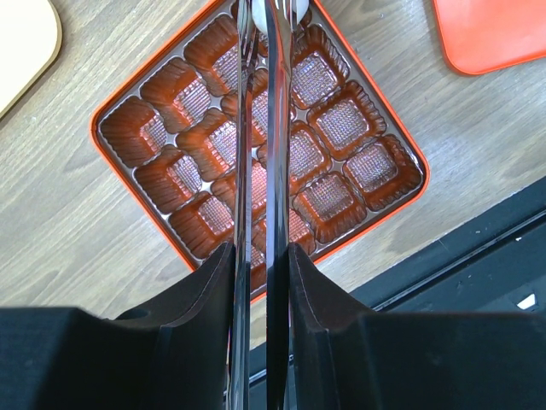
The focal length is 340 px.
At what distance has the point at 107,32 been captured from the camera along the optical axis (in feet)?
0.930

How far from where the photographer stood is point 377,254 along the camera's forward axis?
11.52 inches

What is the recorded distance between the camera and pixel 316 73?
0.261 m

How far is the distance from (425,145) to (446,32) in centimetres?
8.3

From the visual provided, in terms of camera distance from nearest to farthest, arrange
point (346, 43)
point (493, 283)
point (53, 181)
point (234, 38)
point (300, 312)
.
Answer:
point (300, 312) → point (346, 43) → point (234, 38) → point (493, 283) → point (53, 181)

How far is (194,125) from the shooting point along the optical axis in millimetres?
276

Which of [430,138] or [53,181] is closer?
[430,138]

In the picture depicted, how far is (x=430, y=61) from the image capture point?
0.835ft

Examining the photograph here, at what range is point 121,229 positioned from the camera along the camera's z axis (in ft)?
1.055

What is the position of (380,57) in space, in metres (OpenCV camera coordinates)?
(0.082, -0.118, 0.259)

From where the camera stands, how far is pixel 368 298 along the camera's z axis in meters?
0.306

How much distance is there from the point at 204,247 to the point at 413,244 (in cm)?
17.8

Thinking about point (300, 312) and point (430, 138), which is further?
point (430, 138)

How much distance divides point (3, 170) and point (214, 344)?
1.156 ft

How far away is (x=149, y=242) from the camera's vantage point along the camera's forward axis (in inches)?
12.62

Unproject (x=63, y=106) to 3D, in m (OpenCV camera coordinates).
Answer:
(-0.194, -0.094, 0.303)

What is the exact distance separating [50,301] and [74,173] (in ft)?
0.473

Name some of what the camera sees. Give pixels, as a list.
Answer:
- cream chocolate (302, 8)
